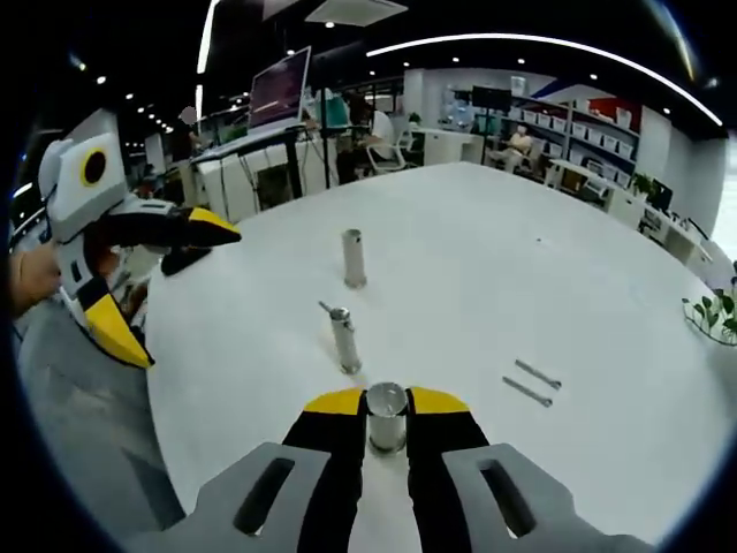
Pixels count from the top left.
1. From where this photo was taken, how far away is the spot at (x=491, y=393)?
Around 0.167 m
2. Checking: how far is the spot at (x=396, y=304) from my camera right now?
Around 0.253 m
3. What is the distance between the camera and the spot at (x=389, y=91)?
Around 4.766 m
